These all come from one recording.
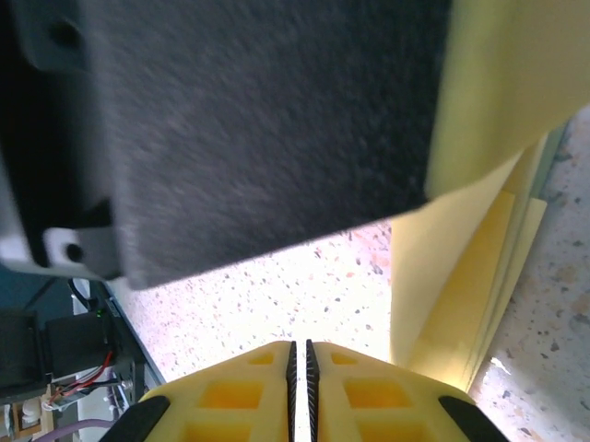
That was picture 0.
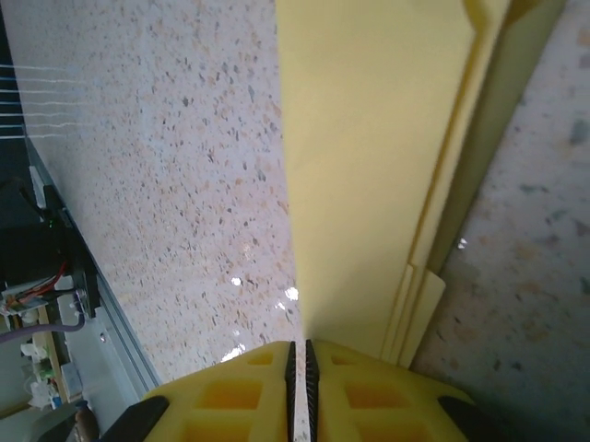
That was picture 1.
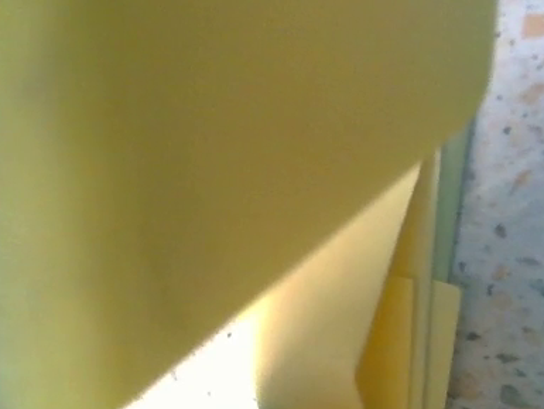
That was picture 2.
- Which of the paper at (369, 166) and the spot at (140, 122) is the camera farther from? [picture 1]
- The spot at (140, 122)
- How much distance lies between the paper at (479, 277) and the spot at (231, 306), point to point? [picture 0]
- ~0.142 m
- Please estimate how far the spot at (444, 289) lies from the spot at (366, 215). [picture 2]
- ~0.015 m
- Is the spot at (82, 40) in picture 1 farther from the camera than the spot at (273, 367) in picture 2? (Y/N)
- Y
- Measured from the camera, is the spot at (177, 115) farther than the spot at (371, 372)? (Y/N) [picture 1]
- Y
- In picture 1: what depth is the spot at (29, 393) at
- ~2.395 m
